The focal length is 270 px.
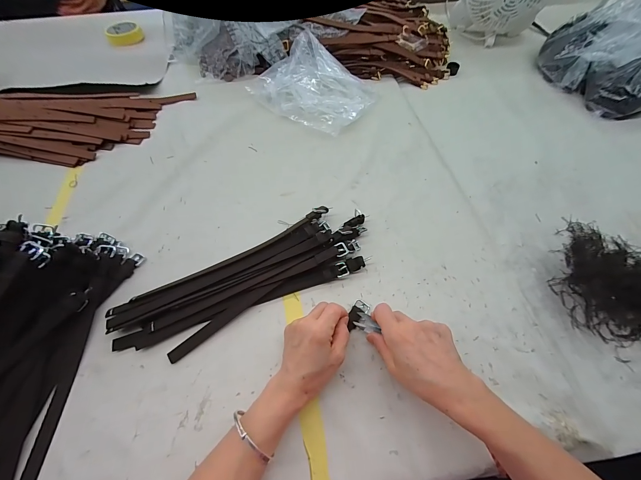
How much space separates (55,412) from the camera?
0.315 m

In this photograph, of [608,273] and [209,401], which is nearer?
[209,401]

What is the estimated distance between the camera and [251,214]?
46.5cm

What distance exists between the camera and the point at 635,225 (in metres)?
0.468

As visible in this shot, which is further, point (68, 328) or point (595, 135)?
point (595, 135)

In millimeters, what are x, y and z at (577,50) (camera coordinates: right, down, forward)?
(584, -430, 618)

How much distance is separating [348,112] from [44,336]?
59.9 centimetres

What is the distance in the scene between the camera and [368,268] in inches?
16.06

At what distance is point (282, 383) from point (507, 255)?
37.6cm

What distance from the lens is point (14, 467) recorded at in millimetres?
283

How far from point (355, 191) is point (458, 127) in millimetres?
287

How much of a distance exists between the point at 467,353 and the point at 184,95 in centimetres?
74.2

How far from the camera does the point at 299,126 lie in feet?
1.822

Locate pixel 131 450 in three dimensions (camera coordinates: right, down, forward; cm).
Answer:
(-20.4, 22.8, 29.4)

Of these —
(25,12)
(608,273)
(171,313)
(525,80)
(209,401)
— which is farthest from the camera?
(25,12)

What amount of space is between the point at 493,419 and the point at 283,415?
0.196m

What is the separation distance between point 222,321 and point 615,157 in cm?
81.2

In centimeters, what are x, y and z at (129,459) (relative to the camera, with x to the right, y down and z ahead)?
(-20.3, 23.4, 29.0)

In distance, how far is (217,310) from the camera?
1.198 ft

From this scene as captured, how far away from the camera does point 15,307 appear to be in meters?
0.313

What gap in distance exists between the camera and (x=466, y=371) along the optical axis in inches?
10.57

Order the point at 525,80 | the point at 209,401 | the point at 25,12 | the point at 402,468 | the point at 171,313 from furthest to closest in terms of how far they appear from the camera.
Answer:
the point at 25,12 → the point at 525,80 → the point at 171,313 → the point at 209,401 → the point at 402,468

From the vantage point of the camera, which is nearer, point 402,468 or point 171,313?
point 402,468
